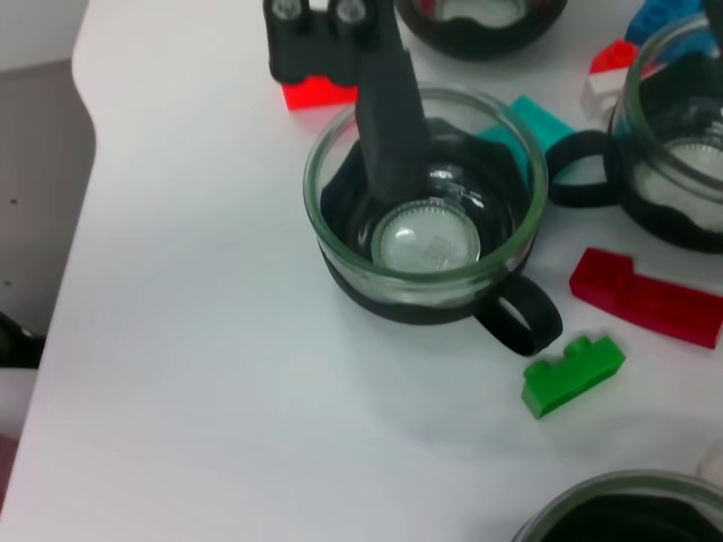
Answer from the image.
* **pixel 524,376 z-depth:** 22.1 cm
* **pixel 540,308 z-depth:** 20.7 cm
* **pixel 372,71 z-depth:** 17.1 cm
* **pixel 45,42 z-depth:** 56.9 cm
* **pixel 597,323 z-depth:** 23.3 cm
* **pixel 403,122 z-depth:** 16.3 cm
